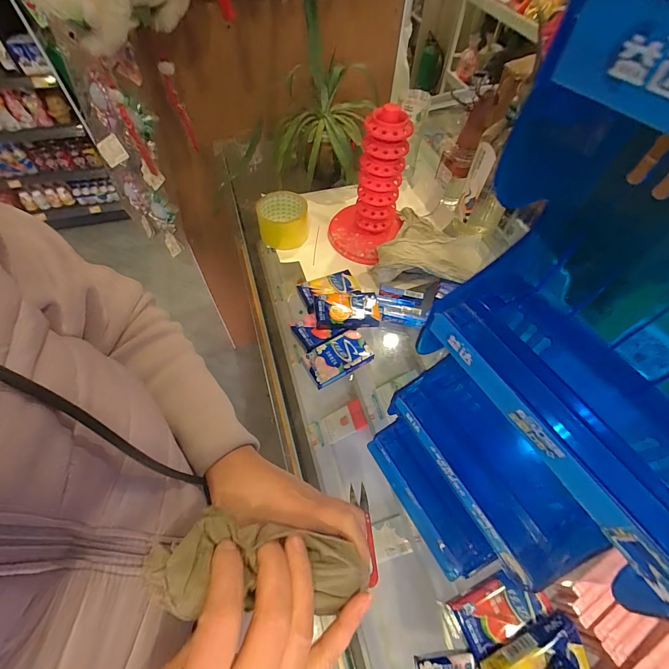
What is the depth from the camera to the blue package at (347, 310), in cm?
50.0
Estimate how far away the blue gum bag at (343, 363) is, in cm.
47.4
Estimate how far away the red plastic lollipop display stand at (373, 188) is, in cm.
54.2
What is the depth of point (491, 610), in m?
0.319
